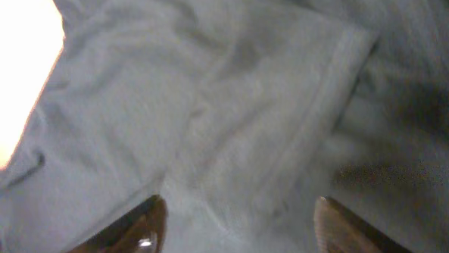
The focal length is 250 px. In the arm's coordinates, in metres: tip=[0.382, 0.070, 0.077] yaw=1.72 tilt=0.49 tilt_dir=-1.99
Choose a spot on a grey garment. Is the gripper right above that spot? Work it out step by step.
Grey garment: pixel (194, 110)
Where the gripper would land: (290, 151)
Offset right in the image ≈ -0.081 m
Offset up in the image ≈ 0.022 m
Image right, in the arm's axes = (cos(yaw), sin(yaw)) = (cos(1.72), sin(1.72)) = (-0.149, 0.989)
Image up, in the arm's axes = (-sin(yaw), cos(yaw)) = (-0.989, -0.149)
Move = offset right × image right + offset up × image up = -0.081 × (-0.149, 0.989) + 0.022 × (-0.989, -0.149) = (-0.010, -0.083) m
Target = tip + move = (0.382, 0.070) + (-0.010, -0.083) = (0.372, -0.013) m
Length of the move = √((-0.010)² + (-0.083)²) = 0.084 m
Lined up (within 0.02 m)? 0.084 ≥ 0.02, so no
